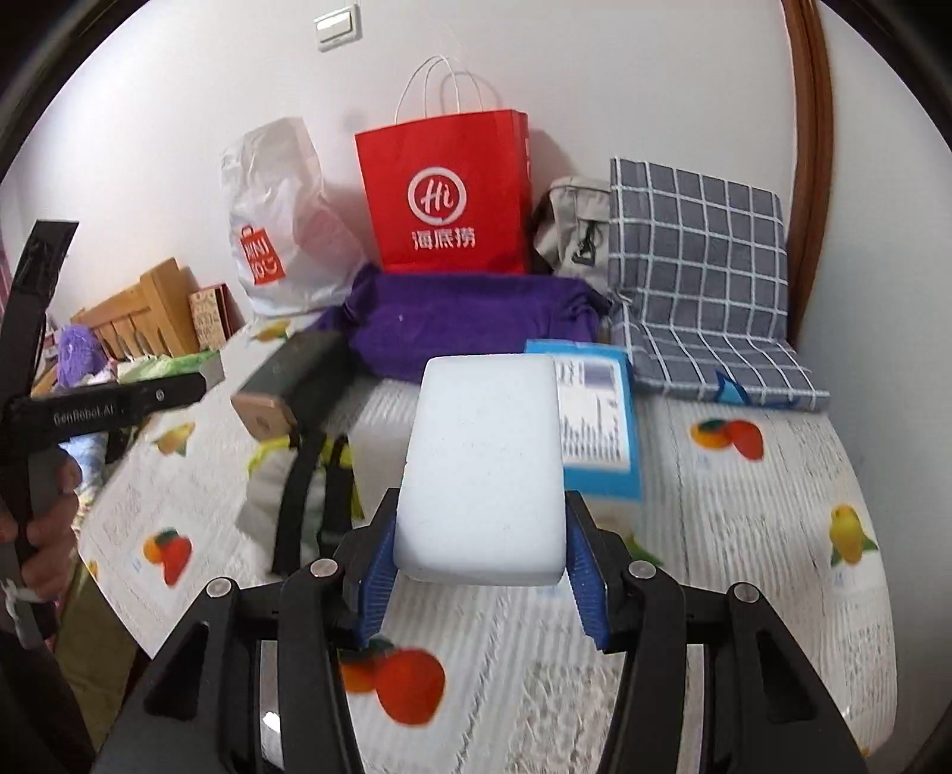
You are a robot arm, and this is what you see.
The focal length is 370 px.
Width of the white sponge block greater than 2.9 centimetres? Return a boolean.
True
